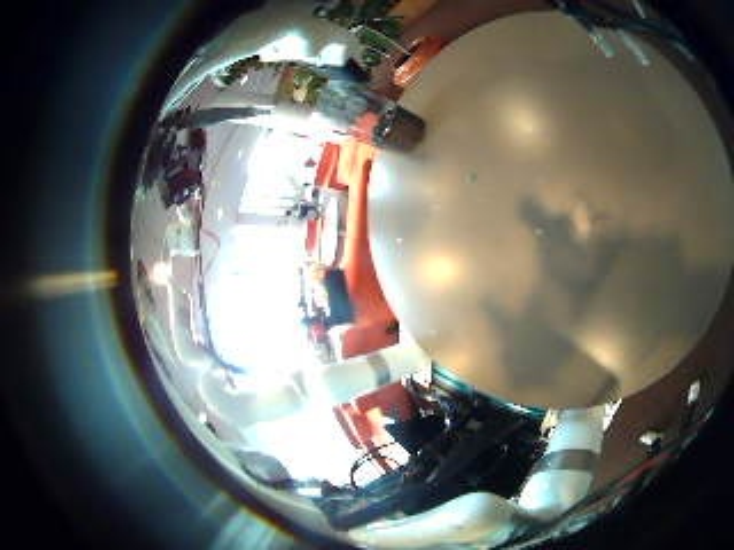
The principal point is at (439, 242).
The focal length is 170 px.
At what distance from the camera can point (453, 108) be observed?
1.031 feet

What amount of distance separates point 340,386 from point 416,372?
24.5cm

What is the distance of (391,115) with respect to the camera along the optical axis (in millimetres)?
305

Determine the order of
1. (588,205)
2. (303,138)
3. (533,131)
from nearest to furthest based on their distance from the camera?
1. (588,205)
2. (533,131)
3. (303,138)

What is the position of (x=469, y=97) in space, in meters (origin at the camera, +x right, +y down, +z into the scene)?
(0.058, -0.299, 0.285)

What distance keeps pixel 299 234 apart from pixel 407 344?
5.159m

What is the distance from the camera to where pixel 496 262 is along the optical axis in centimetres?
24.9

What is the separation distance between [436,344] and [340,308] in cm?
85.0

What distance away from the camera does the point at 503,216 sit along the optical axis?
0.798 ft

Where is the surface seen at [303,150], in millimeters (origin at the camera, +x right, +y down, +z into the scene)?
(-3900, -2631, 3676)

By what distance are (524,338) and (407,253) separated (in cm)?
29.1

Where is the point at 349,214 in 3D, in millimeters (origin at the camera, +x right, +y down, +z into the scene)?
(-610, -188, 1064)

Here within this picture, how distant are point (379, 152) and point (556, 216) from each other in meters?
0.563

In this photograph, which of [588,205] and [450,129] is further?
[450,129]

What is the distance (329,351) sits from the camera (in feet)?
11.485

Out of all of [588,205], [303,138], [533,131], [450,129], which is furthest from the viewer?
[303,138]

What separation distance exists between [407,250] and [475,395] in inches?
15.46

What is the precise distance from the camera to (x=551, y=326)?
18.7 cm

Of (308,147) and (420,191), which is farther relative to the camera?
(308,147)

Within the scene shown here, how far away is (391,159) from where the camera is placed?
469 millimetres

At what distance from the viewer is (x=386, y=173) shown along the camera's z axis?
18.99 inches

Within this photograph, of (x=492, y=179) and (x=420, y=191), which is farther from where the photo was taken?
(x=420, y=191)

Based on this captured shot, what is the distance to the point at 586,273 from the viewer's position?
0.543ft
